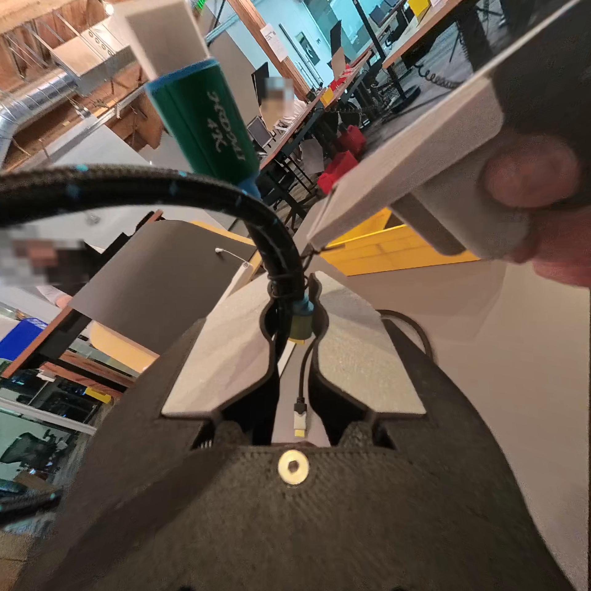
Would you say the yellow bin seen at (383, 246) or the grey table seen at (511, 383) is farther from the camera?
The yellow bin.
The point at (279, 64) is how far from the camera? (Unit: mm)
About 3801 mm.
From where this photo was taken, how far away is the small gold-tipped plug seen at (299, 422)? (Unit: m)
About 0.380 m.
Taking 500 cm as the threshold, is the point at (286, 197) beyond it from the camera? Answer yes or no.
No.
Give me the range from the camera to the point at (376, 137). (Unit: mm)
About 3259 mm.
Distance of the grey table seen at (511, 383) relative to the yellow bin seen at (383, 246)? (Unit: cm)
About 23.8 cm.
